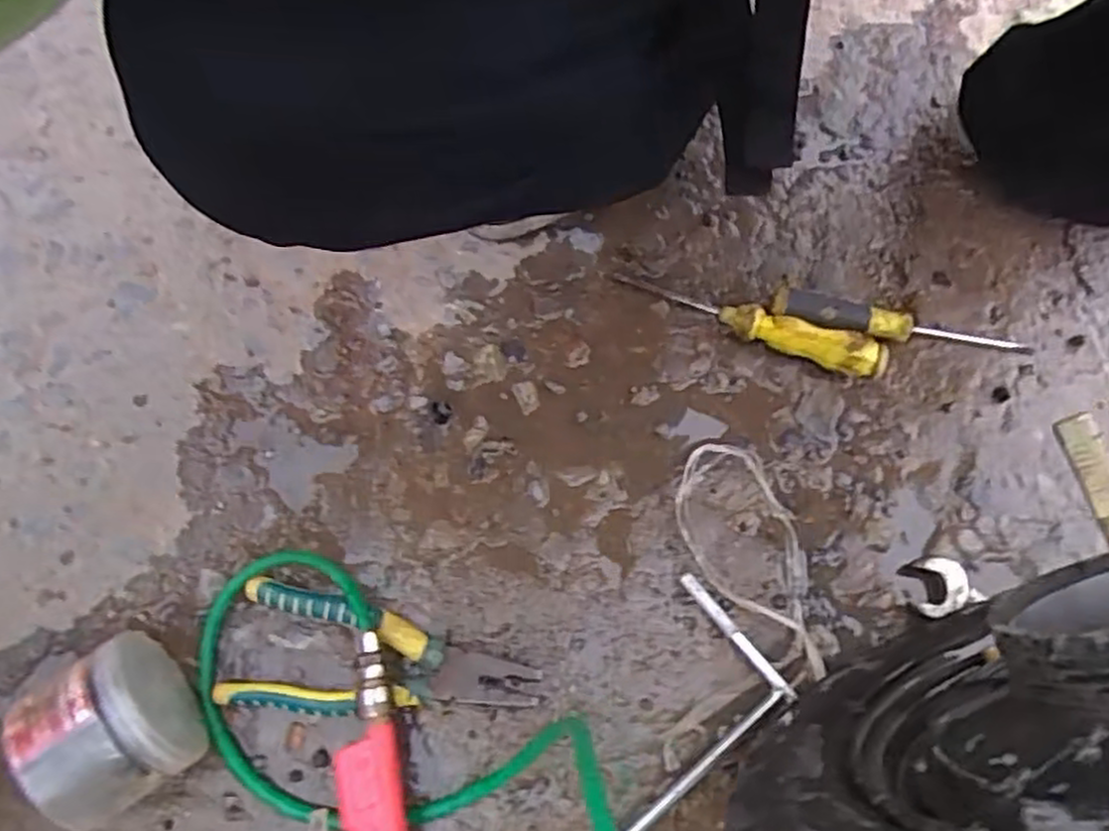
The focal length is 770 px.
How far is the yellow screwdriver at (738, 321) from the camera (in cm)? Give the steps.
Opposite edges: (614, 278), (888, 355)
True size parallel to the image plane ≈ 21.2 cm
Size in pixels = √((888 - 614)² + (355 - 278)²) = 285 px
Depth = focal length × true size / size in pixels = 770 × 21.2 / 285 = 57.3 cm
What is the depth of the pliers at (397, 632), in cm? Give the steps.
Opposite edges: (244, 596), (542, 675)
True size parallel to the image plane ≈ 19.0 cm
Size in pixels = √((542 - 244)² + (675 - 596)²) = 308 px
Depth = focal length × true size / size in pixels = 770 × 19.0 / 308 = 47.5 cm
